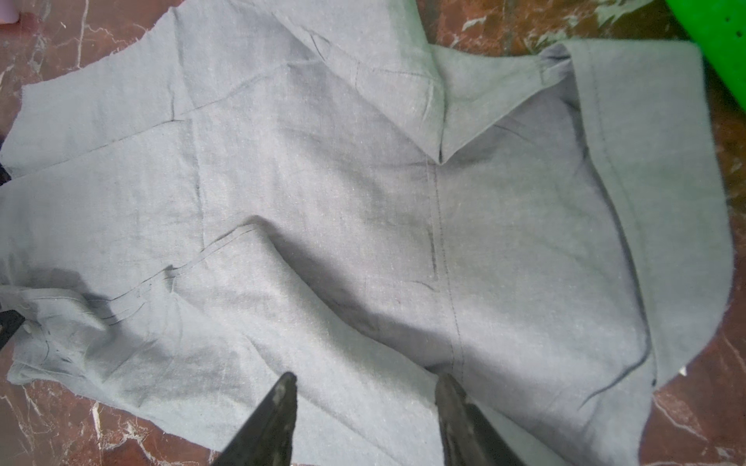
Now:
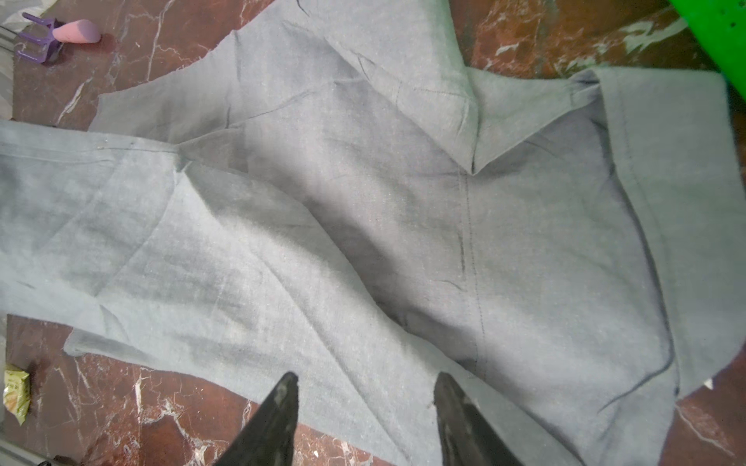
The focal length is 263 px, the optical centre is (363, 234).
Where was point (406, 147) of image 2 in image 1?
[370, 136]
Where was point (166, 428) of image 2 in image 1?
[129, 453]
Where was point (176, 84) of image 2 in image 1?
[111, 71]
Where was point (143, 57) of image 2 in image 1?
[70, 39]
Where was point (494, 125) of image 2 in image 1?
[462, 108]
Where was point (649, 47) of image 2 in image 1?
[621, 18]
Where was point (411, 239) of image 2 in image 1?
[378, 238]
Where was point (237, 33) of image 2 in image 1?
[176, 10]
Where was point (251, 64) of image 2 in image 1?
[195, 46]
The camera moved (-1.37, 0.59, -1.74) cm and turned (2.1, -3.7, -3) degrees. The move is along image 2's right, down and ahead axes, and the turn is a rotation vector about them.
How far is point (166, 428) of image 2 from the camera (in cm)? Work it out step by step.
Match in image 1: (129, 453)
Lens distortion: small, but non-square pixels can throw off triangulation
Estimated depth ≈ 30.7 cm
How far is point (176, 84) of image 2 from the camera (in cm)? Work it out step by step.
Match in image 1: (111, 71)
Lens distortion: small, but non-square pixels can throw off triangulation
Estimated depth ≈ 32.0 cm
